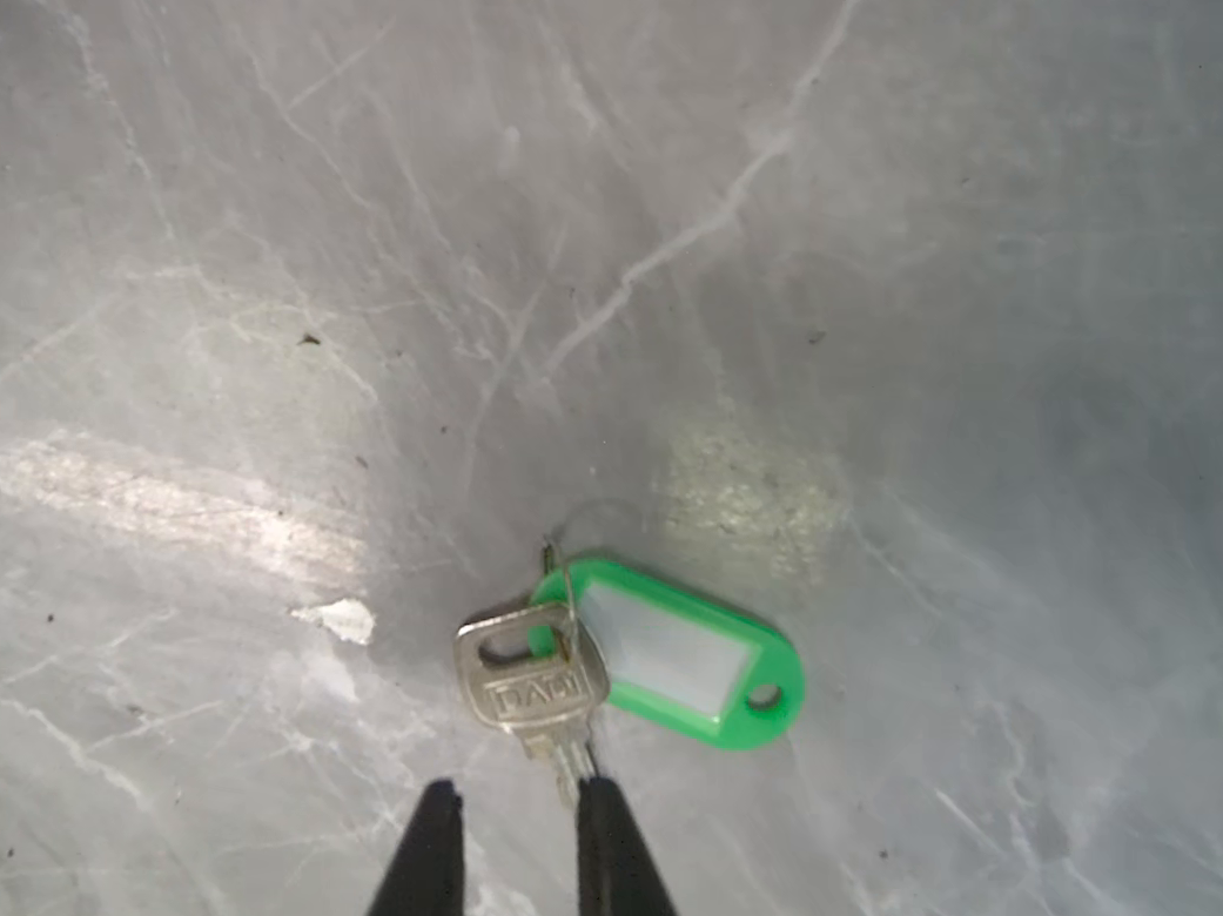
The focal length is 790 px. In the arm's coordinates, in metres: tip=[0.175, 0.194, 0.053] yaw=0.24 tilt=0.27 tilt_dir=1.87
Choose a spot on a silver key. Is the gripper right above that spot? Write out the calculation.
Silver key: pixel (535, 696)
Going straight down, the gripper lands at: (513, 639)
Offset right in the image ≈ 0.004 m
Offset up in the image ≈ -0.010 m
Image right, in the arm's axes = (cos(yaw), sin(yaw)) = (cos(0.24), sin(0.24)) = (0.971, 0.238)
Image up, in the arm's axes = (-sin(yaw), cos(yaw)) = (-0.238, 0.971)
Move = offset right × image right + offset up × image up = 0.004 × (0.971, 0.238) + (-0.010) × (-0.238, 0.971) = (0.006, -0.009) m
Goal = tip + move = (0.175, 0.194) + (0.006, -0.009) = (0.181, 0.185) m
Distance to move = √(0.006² + (-0.009)²) = 0.011 m
Lined up (within 0.02 m)? 0.011 < 0.02, so yes
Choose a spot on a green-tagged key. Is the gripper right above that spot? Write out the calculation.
Green-tagged key: pixel (706, 672)
Going straight down, the gripper lands at: (513, 639)
Offset right in the image ≈ 0.033 m
Offset up in the image ≈ -0.006 m
Image right, in the arm's axes = (cos(yaw), sin(yaw)) = (cos(0.24), sin(0.24)) = (0.971, 0.238)
Image up, in the arm's axes = (-sin(yaw), cos(yaw)) = (-0.238, 0.971)
Move = offset right × image right + offset up × image up = 0.033 × (0.971, 0.238) + (-0.006) × (-0.238, 0.971) = (0.033, 0.002) m
Goal = tip + move = (0.175, 0.194) + (0.033, 0.002) = (0.208, 0.196) m
Distance to move = √(0.033² + 0.002²) = 0.033 m
Lined up (within 0.02 m)? 0.033 ≥ 0.02, so no
